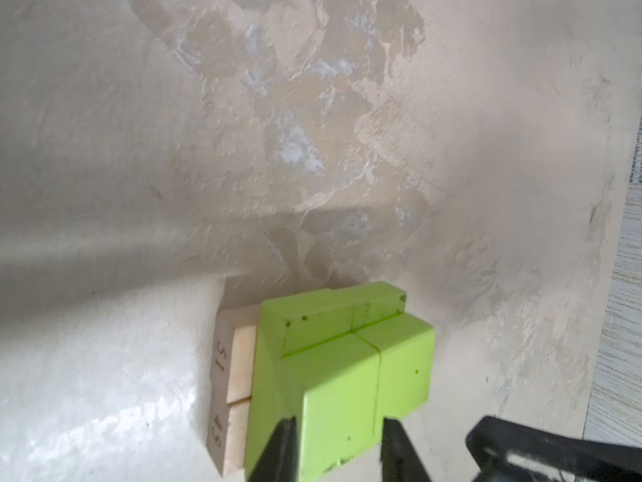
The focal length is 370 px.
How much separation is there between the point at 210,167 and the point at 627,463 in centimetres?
18.4

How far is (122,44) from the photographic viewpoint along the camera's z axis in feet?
0.320

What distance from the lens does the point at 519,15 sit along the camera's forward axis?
0.709 ft

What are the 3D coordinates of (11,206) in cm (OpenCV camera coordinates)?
(-7.5, -0.8, 9.4)

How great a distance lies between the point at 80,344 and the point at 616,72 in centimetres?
49.0

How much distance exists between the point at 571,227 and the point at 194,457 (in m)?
0.373

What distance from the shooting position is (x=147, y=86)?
104mm

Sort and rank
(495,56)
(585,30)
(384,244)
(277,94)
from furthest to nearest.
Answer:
(585,30)
(495,56)
(384,244)
(277,94)

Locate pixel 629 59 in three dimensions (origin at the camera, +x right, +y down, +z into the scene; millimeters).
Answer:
(345, -189, 371)

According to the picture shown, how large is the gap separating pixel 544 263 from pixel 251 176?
0.301m

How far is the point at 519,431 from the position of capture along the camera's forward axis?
0.485 ft

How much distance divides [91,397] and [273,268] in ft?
0.213

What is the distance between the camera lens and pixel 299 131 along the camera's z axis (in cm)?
13.7

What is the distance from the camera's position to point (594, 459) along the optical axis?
14.2cm

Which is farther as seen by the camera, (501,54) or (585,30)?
(585,30)

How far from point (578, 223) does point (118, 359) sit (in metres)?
0.412

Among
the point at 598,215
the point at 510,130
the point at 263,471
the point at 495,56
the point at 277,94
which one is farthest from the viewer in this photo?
the point at 598,215

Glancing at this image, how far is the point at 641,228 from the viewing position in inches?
19.62

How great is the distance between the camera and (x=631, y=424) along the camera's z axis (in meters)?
0.544

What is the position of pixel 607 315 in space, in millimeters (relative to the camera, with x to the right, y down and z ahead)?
(436, 103, 547)

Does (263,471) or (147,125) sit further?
(147,125)

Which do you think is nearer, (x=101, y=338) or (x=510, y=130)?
(x=101, y=338)

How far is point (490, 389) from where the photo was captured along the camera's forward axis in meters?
0.303
